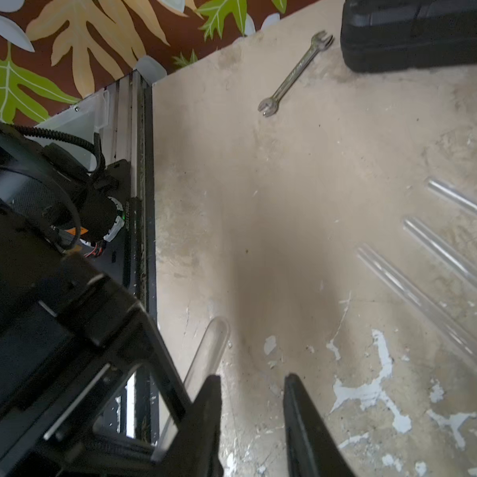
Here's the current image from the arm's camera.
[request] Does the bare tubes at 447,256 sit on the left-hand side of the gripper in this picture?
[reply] No.
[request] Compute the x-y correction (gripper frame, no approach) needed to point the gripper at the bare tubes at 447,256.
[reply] Right 17.6 cm, down 3.4 cm.
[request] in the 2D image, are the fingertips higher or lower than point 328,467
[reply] Higher.
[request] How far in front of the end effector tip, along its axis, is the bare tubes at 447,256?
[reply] Approx. 14.7 cm.
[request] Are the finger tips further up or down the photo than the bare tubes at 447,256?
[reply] Down.
